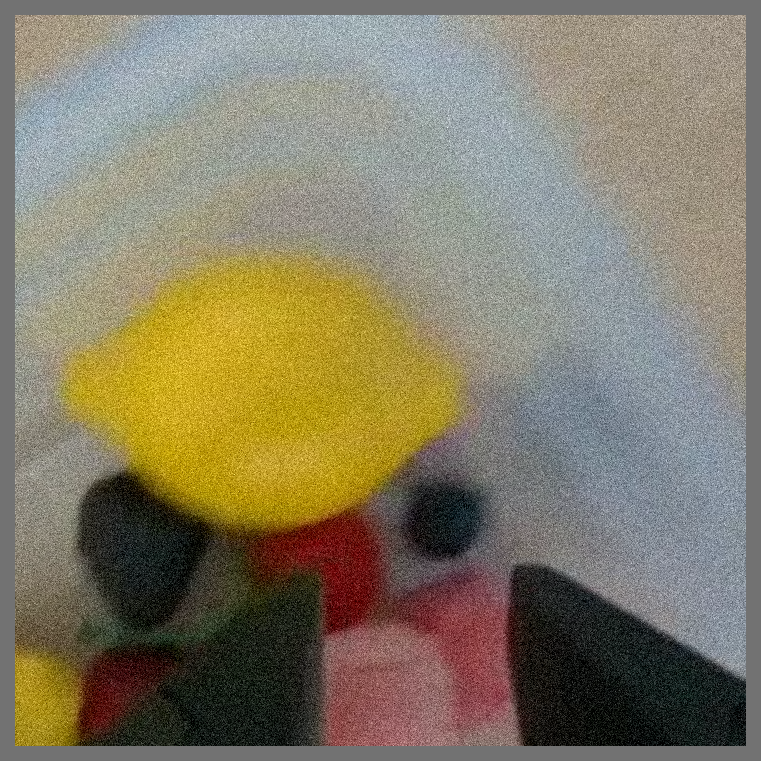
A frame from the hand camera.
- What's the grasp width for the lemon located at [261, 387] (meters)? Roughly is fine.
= 0.05
